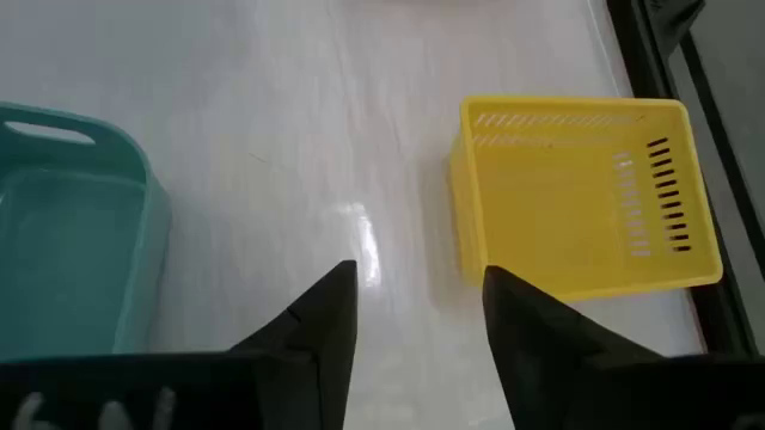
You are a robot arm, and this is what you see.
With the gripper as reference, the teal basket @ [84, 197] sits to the left.
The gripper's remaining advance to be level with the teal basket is 11 cm.
